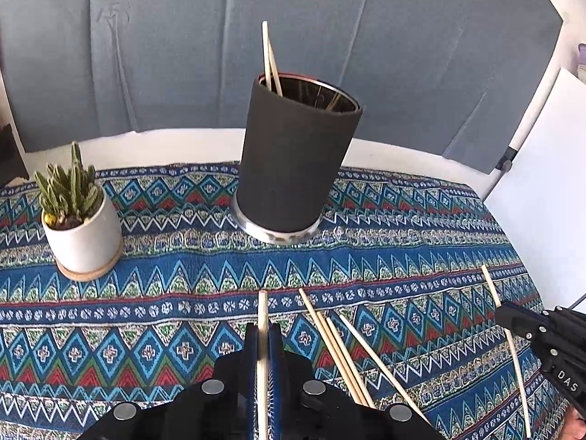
The width of the black cylindrical holder at pixel (x=293, y=157) is 9.9 cm.
The distance separating the black cylindrical holder at pixel (x=293, y=157) and the white pot at pixel (x=78, y=225) is roughly 20.3 cm.
